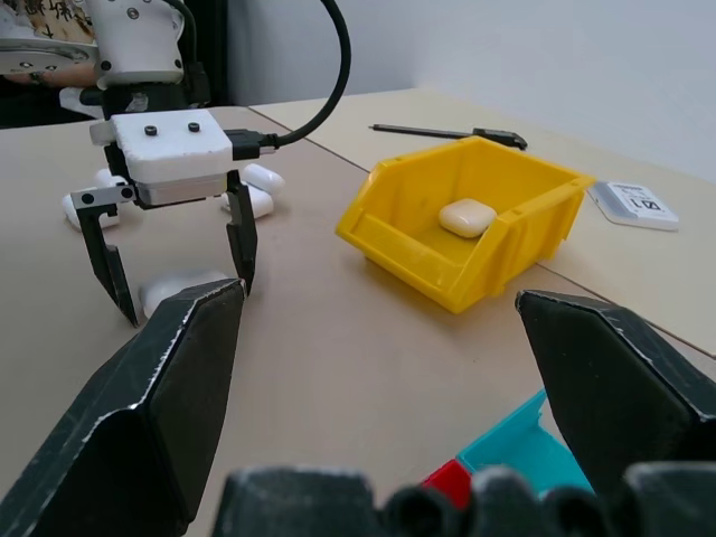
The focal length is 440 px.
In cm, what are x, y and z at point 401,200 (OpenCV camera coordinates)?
(4.1, -5.5, 36.7)

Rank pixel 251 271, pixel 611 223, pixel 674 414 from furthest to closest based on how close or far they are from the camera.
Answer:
pixel 611 223 > pixel 251 271 > pixel 674 414

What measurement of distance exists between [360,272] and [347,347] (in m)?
0.083

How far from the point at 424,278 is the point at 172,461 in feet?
0.792

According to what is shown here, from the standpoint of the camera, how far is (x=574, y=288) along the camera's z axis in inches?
14.03

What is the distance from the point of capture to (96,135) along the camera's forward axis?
0.235 meters

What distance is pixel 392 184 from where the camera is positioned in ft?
1.148

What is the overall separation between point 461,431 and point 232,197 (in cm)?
18.7

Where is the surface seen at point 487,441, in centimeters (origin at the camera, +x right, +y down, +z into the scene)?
(6.0, 7.8, 19.6)

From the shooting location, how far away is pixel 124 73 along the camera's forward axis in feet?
0.767

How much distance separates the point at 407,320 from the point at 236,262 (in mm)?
123

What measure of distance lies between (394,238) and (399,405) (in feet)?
0.378

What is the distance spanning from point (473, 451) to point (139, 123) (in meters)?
0.224

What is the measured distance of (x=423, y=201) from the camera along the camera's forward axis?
1.280 ft

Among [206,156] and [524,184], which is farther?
[524,184]

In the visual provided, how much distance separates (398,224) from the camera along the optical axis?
14.83 inches

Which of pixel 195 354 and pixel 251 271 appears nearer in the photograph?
pixel 195 354

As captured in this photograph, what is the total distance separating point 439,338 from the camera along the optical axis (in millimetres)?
293

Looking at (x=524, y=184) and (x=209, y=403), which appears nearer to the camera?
(x=209, y=403)

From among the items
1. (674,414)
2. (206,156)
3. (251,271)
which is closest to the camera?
(674,414)

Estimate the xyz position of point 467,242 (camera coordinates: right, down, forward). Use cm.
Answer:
(10.1, -2.2, 38.9)

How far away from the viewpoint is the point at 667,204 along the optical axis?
52.0 centimetres

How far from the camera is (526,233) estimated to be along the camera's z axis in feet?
0.994
